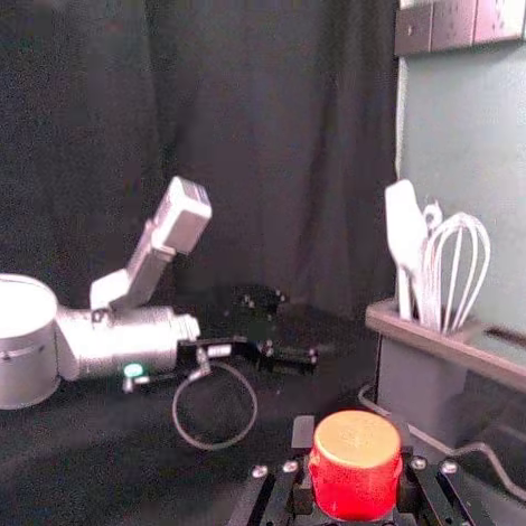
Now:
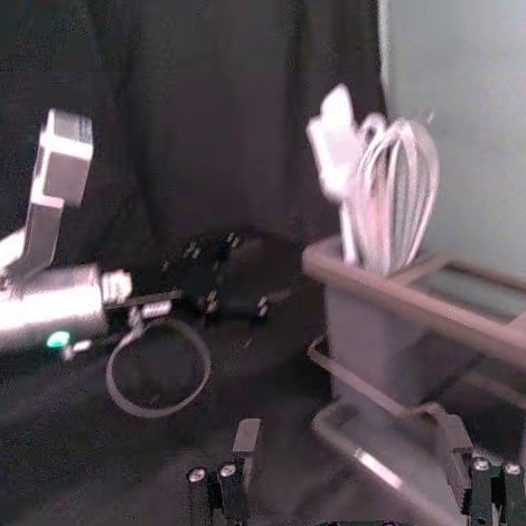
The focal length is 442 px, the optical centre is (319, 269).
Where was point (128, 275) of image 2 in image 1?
[195, 319]
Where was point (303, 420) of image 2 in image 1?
hidden
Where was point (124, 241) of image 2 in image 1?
hidden
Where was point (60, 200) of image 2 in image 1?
[171, 249]
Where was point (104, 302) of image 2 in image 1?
[179, 340]
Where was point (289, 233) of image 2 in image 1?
[299, 294]
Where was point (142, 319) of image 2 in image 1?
[208, 358]
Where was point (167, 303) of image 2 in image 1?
[228, 346]
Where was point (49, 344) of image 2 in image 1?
[127, 374]
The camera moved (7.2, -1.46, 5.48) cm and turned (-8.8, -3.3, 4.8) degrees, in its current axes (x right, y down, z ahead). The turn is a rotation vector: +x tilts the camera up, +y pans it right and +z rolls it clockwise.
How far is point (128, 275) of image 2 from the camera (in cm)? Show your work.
In image 1: (195, 319)
Lens distortion: small
Corrected for the turn = (195, 319) rotated by (8.8, 3.3, -4.8) degrees = (225, 260)
Parallax in x = 225 - 128 = 97 px
Pixels from centre = 225 - 319 = -94 px
Depth = (focal length * move right - pixels from centre * move ahead) / parallax = (442 * 7.2 - (-94) * 5.48) / 97 = (3182.4 - (-515.12)) / 97 = 3697.52 / 97 = 38.1 cm
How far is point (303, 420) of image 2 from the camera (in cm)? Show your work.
In image 1: hidden, so can't triangulate
Estimated depth ~ 38.1 cm
